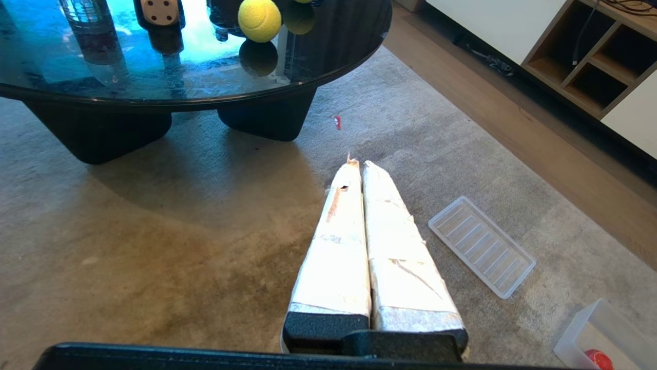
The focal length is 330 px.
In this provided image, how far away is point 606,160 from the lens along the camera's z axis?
130.7 cm

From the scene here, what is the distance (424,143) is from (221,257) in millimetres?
760

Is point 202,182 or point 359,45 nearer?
point 359,45

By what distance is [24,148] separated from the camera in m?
0.824

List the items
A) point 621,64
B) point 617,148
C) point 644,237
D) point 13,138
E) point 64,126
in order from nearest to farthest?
point 64,126
point 13,138
point 644,237
point 621,64
point 617,148

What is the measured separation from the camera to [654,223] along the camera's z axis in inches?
44.72

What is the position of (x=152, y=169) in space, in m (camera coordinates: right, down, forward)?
(-0.458, -0.055, 0.860)

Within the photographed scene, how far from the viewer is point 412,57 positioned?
1.496 m

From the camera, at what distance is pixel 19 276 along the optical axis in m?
0.652

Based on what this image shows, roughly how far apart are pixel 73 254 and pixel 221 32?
0.559m

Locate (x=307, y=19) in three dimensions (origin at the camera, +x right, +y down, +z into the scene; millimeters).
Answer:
(-39, -323, 623)

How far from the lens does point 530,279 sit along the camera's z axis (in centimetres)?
88.4

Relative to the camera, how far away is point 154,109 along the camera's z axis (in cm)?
41.7

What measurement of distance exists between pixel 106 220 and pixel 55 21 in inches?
17.19

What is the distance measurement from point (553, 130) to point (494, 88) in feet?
0.998

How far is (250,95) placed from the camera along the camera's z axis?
1.483 ft

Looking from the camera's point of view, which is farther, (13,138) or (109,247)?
(13,138)
